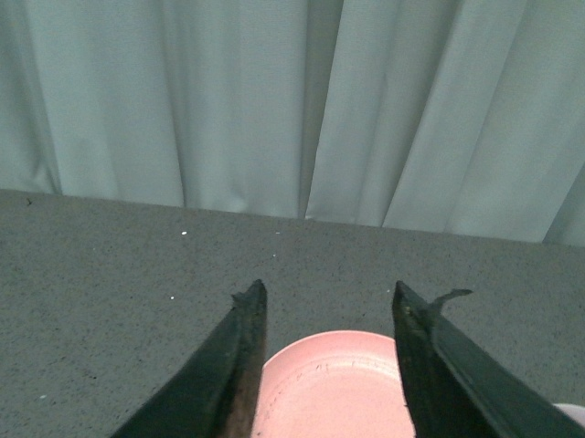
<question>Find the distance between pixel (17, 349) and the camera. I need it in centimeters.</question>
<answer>~37.2 cm</answer>
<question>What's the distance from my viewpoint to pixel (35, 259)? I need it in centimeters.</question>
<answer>~48.4 cm</answer>
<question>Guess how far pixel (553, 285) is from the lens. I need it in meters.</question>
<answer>~0.521 m</answer>
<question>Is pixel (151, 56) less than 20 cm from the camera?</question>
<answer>no</answer>
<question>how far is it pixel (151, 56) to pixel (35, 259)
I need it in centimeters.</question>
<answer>~31.2 cm</answer>
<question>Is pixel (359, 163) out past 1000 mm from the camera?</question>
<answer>no</answer>
